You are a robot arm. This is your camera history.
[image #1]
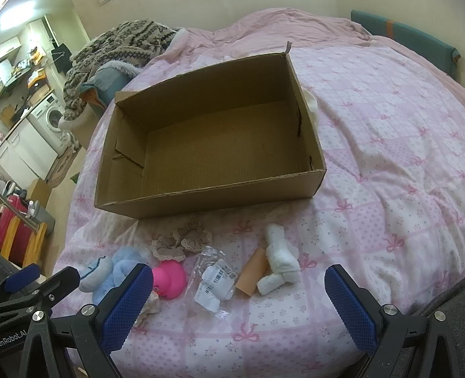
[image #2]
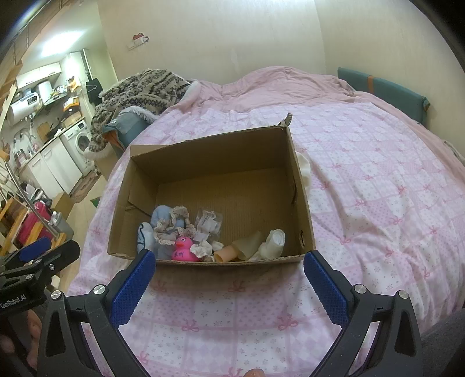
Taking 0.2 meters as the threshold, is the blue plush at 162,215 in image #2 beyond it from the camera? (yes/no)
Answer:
Yes.
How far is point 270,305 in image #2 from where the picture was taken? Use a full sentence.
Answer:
Relative to the camera, point 270,305 in image #2 sits at a depth of 0.202 meters.
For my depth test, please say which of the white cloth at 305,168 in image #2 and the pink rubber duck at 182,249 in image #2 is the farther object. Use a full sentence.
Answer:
Comparing the pink rubber duck at 182,249 in image #2 and the white cloth at 305,168 in image #2, the more distant object is the white cloth.
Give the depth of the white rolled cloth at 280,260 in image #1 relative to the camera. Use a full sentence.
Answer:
The white rolled cloth at 280,260 in image #1 is at a depth of 0.183 meters.
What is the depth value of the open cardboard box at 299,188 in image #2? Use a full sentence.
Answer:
The depth of the open cardboard box at 299,188 in image #2 is 0.203 meters.
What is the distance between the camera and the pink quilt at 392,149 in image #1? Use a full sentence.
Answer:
The pink quilt at 392,149 in image #1 lies at roughly 0.268 meters from the camera.
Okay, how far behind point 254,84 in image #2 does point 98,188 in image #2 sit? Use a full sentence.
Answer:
The difference in camera distance, point 98,188 in image #2 minus point 254,84 in image #2, is 0.465 meters.
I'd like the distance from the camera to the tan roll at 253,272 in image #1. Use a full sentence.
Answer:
The distance between the camera and the tan roll at 253,272 in image #1 comes out to 0.199 meters.
